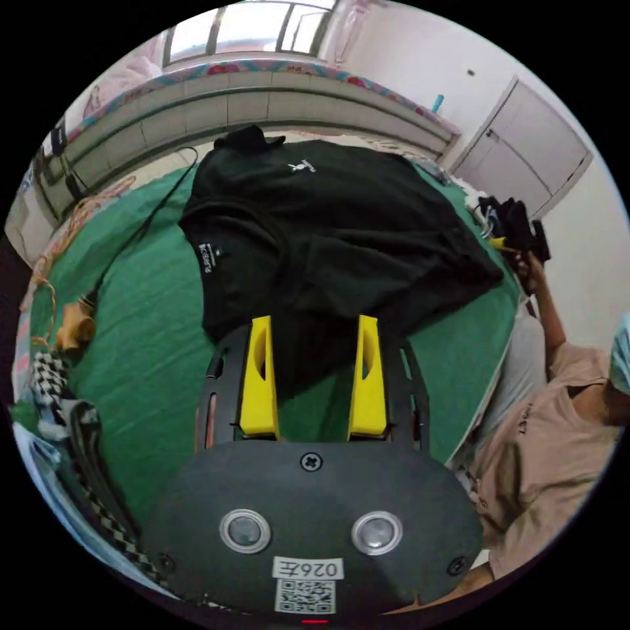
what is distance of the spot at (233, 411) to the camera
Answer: Somewhere near 6.6 cm.
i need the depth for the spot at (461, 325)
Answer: That's 30.5 cm.
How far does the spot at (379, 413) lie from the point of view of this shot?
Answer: It's 6.7 cm away.
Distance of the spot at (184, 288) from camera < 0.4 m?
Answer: Yes
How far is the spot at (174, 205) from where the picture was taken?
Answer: Its depth is about 25.0 cm.
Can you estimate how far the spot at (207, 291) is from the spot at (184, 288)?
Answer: 4.0 cm
